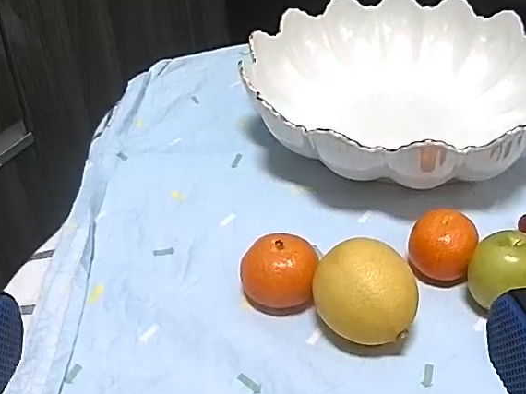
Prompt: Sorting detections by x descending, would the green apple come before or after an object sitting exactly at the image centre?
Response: Before

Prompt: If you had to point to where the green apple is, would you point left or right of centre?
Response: Right

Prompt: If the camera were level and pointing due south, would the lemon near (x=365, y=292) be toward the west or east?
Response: West

